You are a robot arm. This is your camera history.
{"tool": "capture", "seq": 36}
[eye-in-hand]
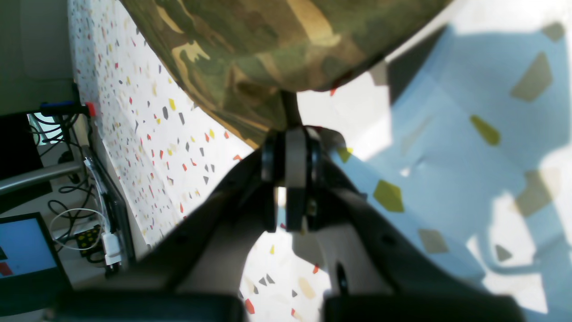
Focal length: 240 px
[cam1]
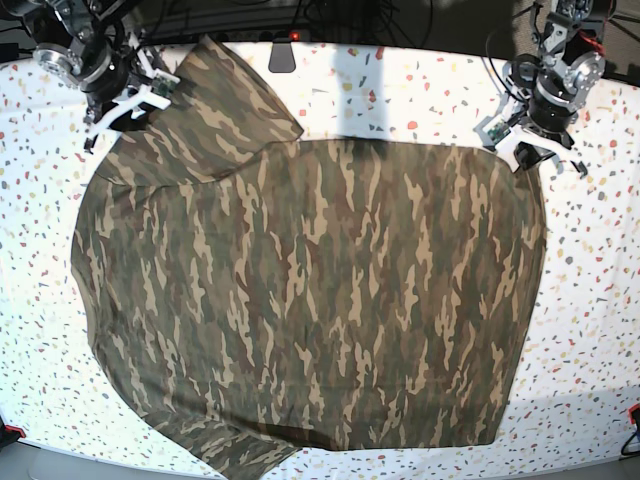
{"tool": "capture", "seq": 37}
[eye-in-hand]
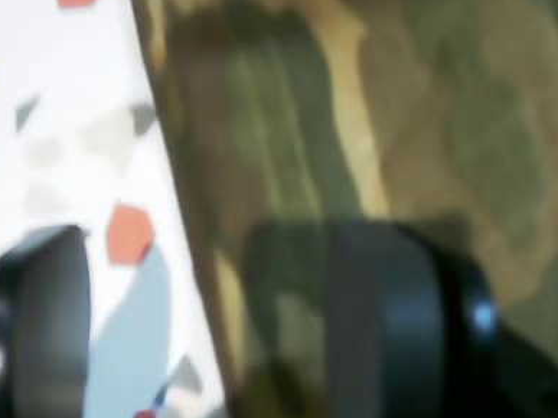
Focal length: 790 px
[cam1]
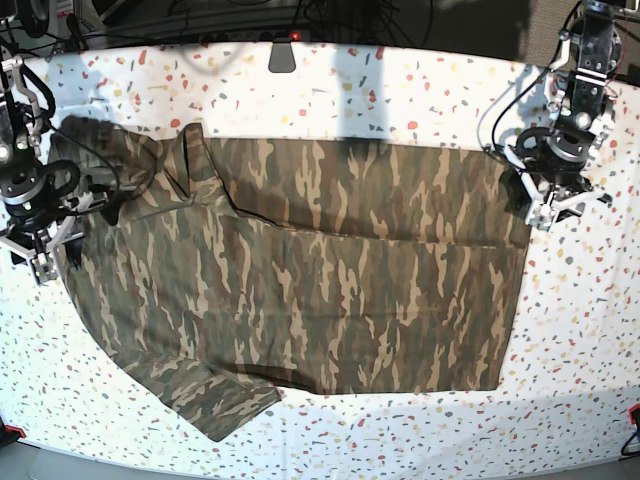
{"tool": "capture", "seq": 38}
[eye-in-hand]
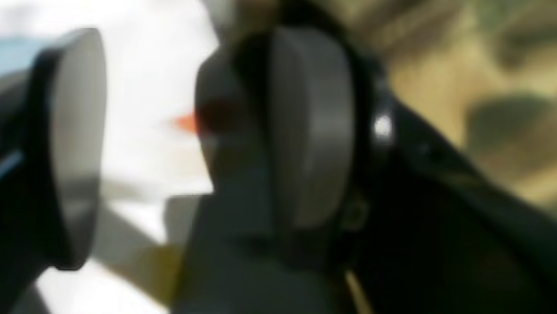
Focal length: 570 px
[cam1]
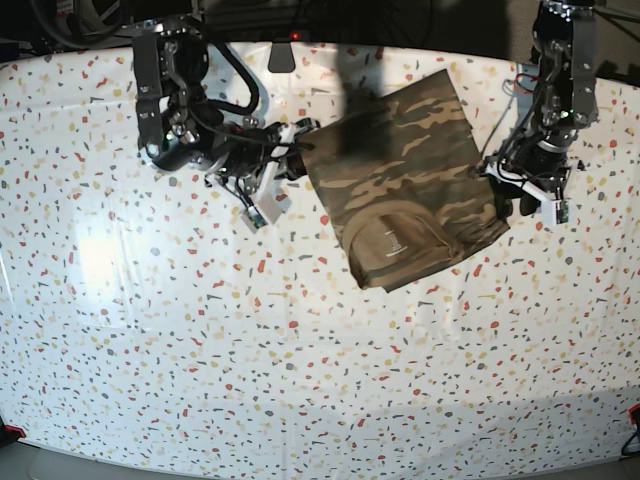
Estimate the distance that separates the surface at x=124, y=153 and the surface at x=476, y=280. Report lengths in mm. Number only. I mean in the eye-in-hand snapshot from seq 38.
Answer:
71
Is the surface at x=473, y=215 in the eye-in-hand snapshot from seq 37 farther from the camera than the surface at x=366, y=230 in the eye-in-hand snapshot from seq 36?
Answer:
yep
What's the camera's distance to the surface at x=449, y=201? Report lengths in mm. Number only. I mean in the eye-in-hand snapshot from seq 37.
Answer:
135
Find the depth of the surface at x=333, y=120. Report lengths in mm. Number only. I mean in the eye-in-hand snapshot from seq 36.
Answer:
114
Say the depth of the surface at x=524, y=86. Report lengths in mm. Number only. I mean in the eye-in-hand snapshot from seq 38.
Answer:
131
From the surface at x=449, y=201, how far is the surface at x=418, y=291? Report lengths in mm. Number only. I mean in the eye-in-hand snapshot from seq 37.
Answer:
56
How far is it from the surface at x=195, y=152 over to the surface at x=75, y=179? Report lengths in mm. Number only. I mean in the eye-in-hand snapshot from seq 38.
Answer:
31
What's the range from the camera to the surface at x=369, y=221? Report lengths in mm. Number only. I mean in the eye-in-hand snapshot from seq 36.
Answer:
69
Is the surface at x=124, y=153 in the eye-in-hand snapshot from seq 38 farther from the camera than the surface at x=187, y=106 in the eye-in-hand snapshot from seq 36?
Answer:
nope
